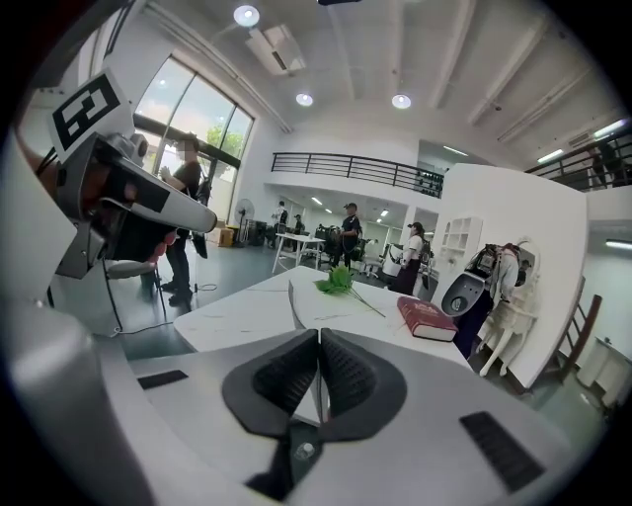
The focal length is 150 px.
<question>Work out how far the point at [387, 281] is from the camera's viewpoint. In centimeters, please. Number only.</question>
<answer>352.5</answer>
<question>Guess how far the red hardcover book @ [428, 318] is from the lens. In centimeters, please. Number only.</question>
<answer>40.2</answer>
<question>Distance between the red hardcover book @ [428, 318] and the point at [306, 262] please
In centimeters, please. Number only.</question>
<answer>355.7</answer>
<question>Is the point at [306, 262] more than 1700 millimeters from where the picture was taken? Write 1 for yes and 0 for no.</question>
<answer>1</answer>
